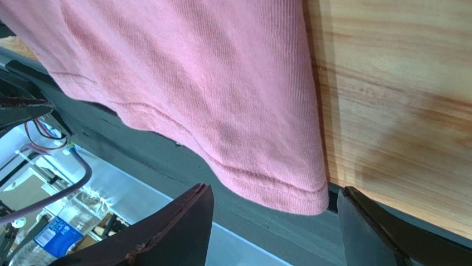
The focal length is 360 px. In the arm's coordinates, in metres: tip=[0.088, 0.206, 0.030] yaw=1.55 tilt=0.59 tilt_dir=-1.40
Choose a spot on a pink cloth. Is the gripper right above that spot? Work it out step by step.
Pink cloth: at (159, 27)
Where the gripper would land: (284, 174)
Gap right in the picture ≈ -0.057 m
Gap up in the picture ≈ 0.049 m
Picture right, in the arm's axes = (cos(yaw), sin(yaw)) = (cos(1.55), sin(1.55)) = (0.021, 1.000)
Picture up, in the arm's axes = (-sin(yaw), cos(yaw)) = (-1.000, 0.021)
Move = gap right × picture right + gap up × picture up = -0.057 × (0.021, 1.000) + 0.049 × (-1.000, 0.021) = (-0.050, -0.056) m
Goal = tip + move = (0.088, 0.206) + (-0.050, -0.056) = (0.038, 0.150) m
Distance to move = √((-0.050)² + (-0.056)²) = 0.075 m
Lined up (within 0.02 m)? 0.075 ≥ 0.02, so no
